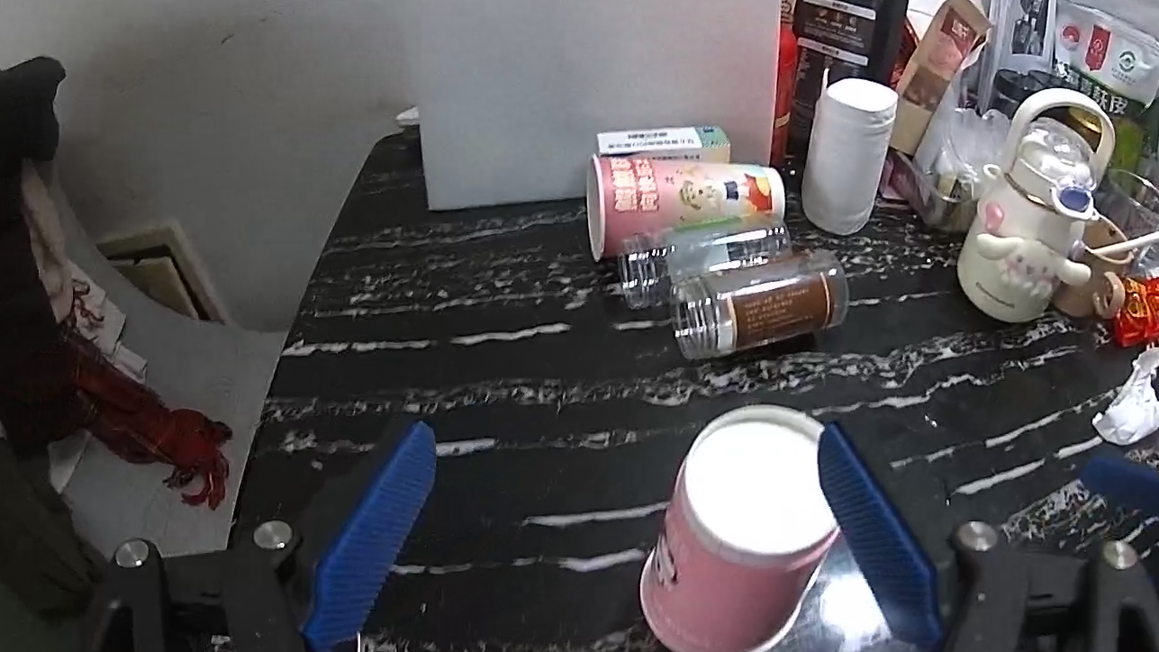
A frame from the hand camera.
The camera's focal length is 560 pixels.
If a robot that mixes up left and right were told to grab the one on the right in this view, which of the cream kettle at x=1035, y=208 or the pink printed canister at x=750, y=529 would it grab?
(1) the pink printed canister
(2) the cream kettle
(1)
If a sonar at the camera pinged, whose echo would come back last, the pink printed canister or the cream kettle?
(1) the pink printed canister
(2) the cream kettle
(2)
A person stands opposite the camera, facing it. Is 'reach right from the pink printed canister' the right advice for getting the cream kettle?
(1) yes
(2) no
(2)
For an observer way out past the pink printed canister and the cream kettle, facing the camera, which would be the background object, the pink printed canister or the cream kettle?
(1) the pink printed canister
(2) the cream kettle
(1)
